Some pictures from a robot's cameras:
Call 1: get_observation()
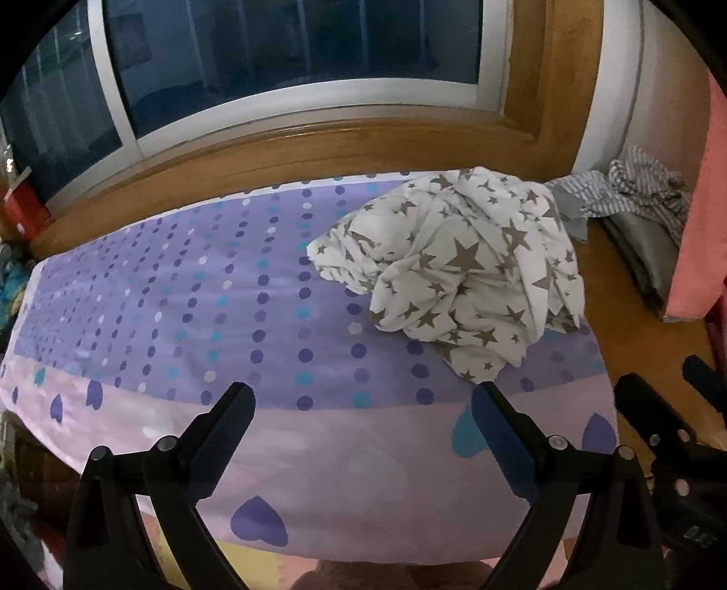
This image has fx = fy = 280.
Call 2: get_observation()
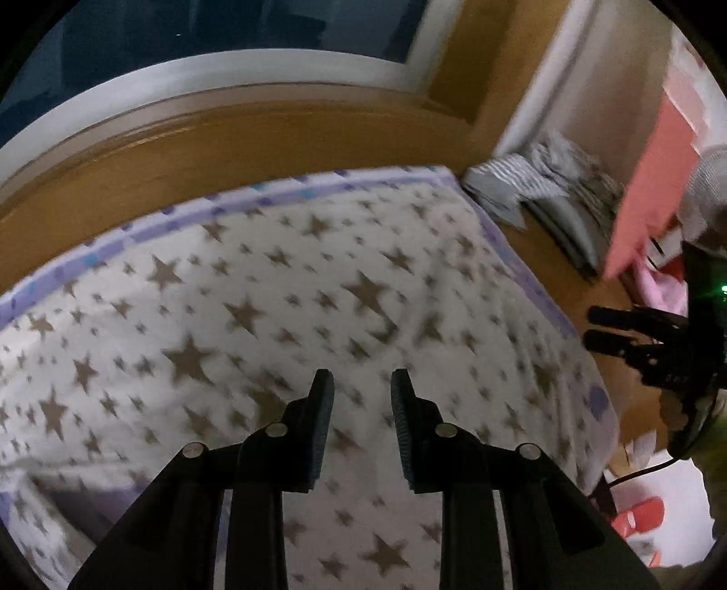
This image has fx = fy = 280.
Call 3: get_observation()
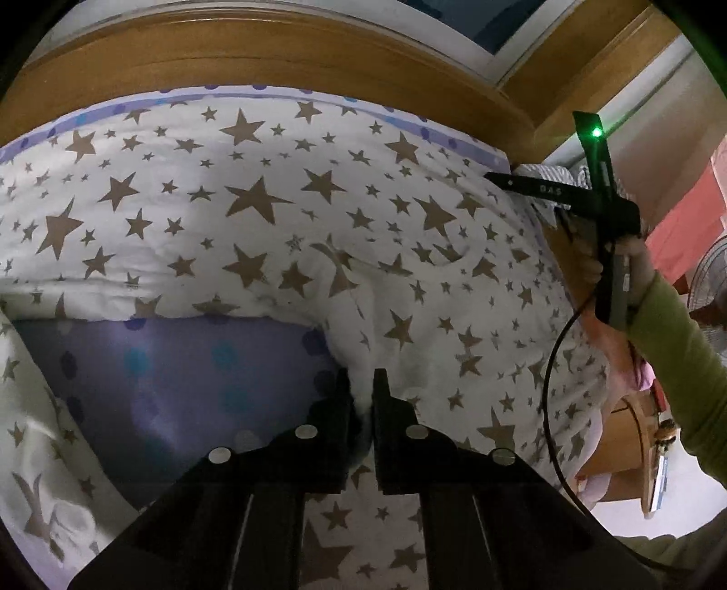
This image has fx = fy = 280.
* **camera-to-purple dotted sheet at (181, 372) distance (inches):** 4
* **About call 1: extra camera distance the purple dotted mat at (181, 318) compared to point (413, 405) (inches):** 2
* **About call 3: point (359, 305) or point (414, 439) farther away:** point (359, 305)
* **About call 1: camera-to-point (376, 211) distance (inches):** 8
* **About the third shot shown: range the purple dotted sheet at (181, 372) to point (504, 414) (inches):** 8
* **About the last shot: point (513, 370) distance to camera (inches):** 7
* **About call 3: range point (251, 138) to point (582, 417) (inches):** 15
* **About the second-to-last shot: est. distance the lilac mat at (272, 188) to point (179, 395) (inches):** 8
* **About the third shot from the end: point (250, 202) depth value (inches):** 13
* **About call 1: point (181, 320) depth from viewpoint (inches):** 10
